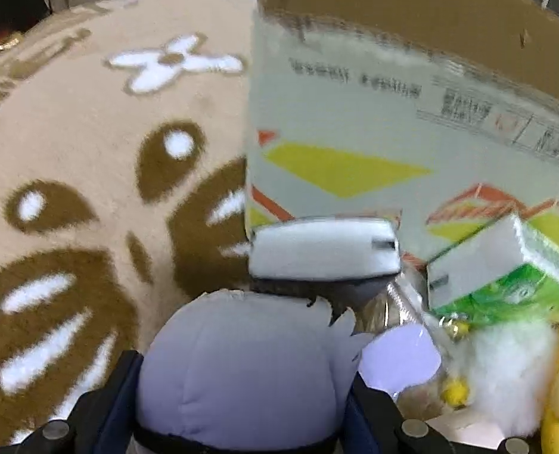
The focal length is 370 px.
| point (352, 448) range from camera | 0.081 metres. |
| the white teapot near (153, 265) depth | White teapot not visible. |
| measured depth of point (533, 214) | 0.128 metres. |
